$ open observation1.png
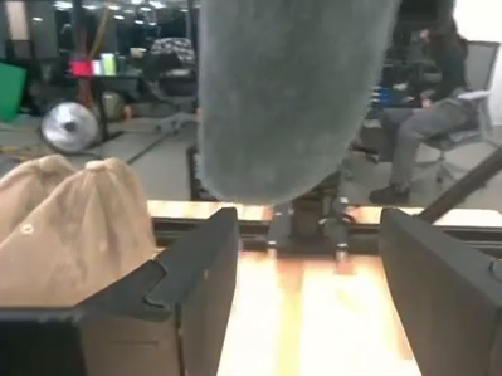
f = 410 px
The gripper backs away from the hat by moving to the right.
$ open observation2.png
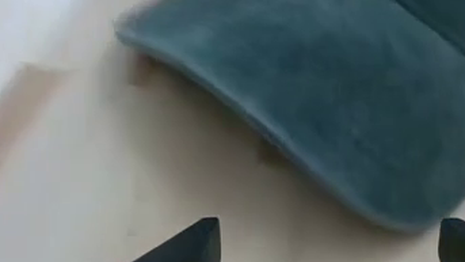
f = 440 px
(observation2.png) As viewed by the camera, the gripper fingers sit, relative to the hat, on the left.
